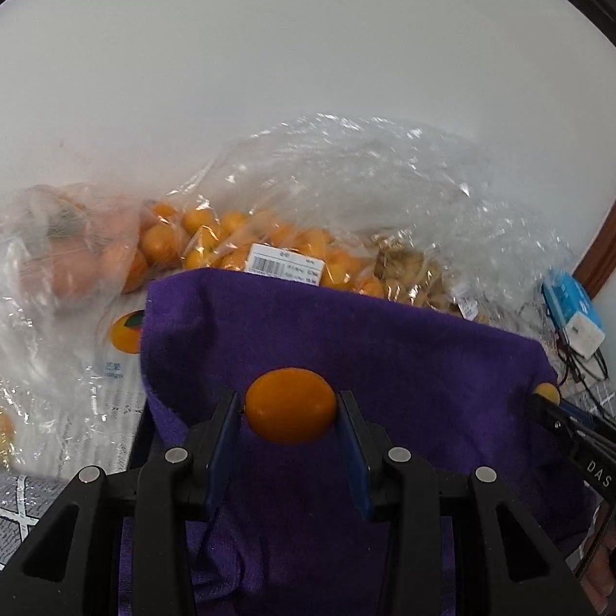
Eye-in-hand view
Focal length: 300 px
For the smooth orange @ <290, 405>, is its width over 5.6 cm?
no
